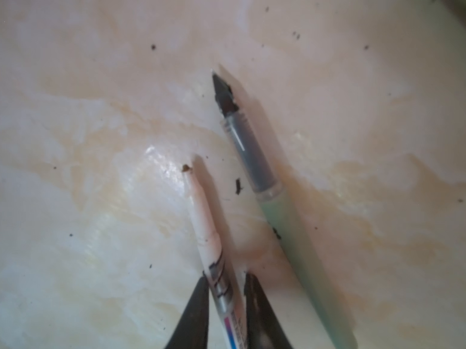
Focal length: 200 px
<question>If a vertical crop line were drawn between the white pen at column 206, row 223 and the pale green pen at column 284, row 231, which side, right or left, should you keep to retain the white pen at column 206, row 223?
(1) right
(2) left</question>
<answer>2</answer>
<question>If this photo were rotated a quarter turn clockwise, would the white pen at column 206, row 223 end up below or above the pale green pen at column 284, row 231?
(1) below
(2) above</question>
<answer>2</answer>
